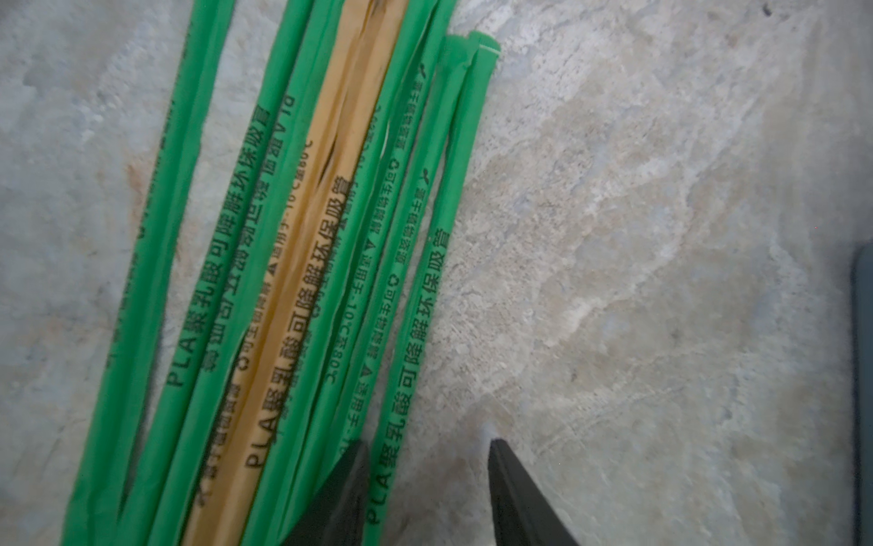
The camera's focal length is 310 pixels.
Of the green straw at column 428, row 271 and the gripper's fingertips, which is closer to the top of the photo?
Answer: the green straw at column 428, row 271
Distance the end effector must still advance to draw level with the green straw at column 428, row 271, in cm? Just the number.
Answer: 3.1
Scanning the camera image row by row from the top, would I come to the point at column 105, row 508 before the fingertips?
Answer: no
